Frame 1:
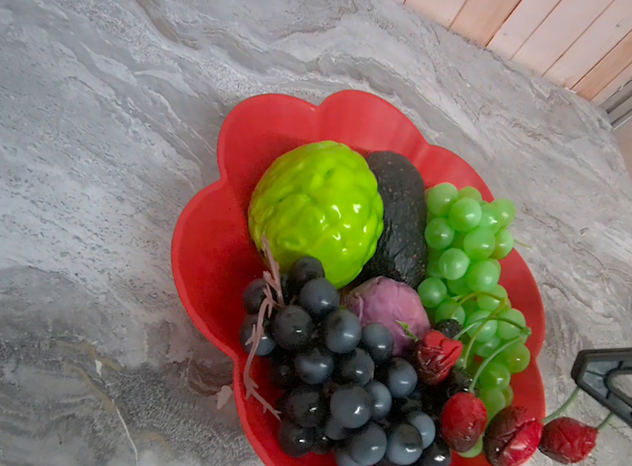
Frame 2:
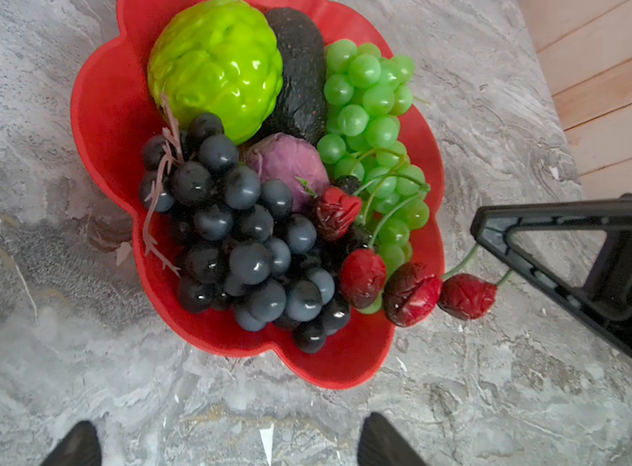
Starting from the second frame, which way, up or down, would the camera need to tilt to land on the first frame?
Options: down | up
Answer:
up
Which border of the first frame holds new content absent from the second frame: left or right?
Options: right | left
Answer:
left
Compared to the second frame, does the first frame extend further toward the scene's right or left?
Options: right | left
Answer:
left
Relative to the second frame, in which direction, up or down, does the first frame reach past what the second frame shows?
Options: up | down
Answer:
up
